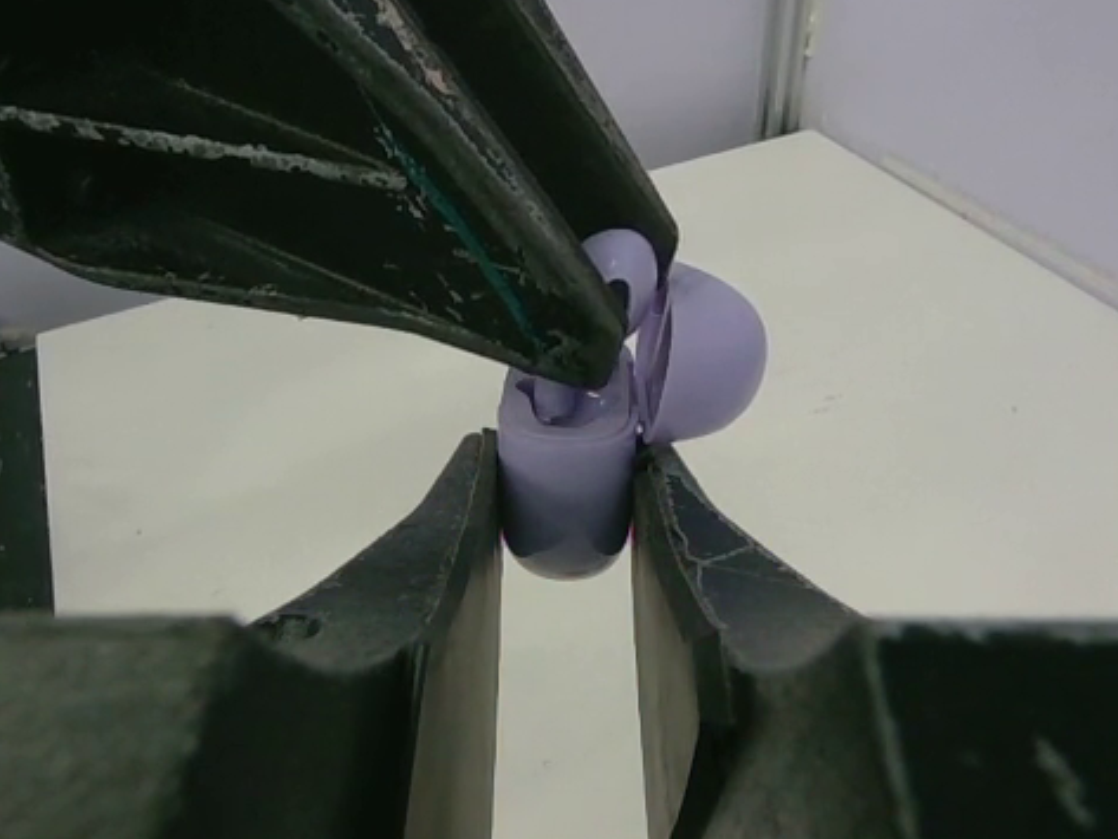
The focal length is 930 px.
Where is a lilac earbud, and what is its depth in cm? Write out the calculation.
Location: (691, 379)
Edges: (525, 563), (698, 271)
Span in pixels = √((698 − 525)² + (563 − 271)²) = 339 px
True span ≈ 4.9 cm
Depth = focal length × true span / span in pixels = 930 × 4.9 / 339 = 13.4 cm
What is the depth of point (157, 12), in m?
0.102
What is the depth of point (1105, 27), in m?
0.609
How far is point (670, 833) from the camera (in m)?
0.092
